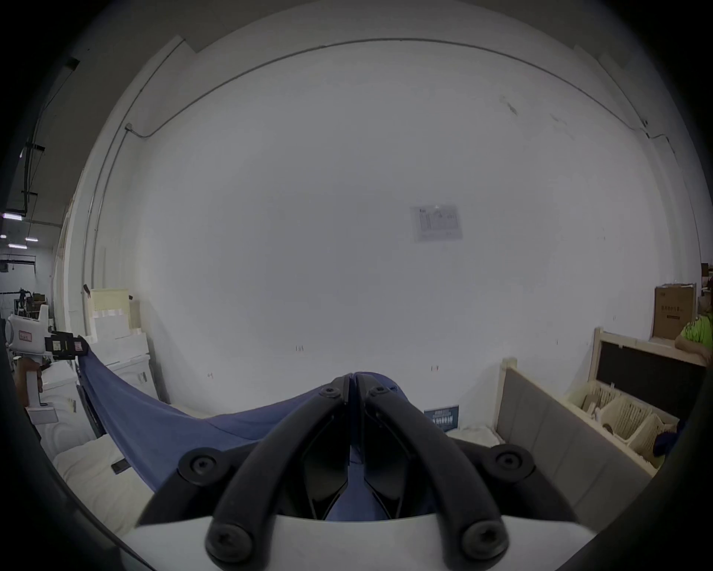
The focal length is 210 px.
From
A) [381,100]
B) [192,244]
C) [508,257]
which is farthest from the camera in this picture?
[192,244]

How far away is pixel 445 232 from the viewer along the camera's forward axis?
874mm

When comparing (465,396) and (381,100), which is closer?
(465,396)

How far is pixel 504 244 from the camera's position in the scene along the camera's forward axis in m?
0.837

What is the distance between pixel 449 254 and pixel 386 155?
567 millimetres

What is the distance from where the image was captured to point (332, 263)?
929mm

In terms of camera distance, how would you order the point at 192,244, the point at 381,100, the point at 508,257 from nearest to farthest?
the point at 508,257 → the point at 381,100 → the point at 192,244

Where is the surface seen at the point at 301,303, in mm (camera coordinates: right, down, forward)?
(-255, 78, 944)

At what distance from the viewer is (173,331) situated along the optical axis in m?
1.058

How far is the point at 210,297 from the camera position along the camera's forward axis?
3.313ft

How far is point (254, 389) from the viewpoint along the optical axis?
3.188ft

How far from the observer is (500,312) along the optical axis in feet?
2.748

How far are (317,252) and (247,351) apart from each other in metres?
0.632

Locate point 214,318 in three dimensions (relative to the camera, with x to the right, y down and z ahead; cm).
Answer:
(-79.8, 18.3, 100.6)

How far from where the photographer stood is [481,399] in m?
0.836

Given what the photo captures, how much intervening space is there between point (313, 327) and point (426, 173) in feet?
2.952

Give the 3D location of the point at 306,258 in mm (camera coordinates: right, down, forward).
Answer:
(-232, -126, 943)

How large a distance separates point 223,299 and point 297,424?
116.7 cm

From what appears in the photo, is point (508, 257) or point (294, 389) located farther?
point (294, 389)

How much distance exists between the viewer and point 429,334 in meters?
0.878

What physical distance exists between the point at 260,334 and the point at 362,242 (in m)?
0.668

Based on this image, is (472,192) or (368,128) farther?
(368,128)

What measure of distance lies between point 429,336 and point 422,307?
134 millimetres
